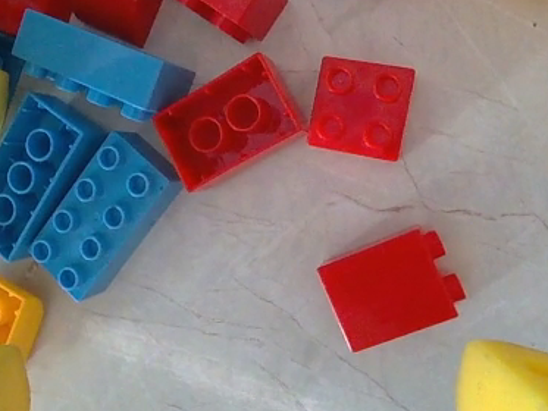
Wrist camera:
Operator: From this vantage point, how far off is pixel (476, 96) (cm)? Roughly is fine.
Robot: ~21 cm.
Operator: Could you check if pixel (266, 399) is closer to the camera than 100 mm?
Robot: No.
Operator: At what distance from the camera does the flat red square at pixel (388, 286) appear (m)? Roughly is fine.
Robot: ~0.20 m.
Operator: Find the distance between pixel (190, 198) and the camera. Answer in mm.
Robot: ~234 mm.
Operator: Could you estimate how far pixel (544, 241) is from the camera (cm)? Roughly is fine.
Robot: ~20 cm.
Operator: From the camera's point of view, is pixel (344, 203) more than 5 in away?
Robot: Yes.
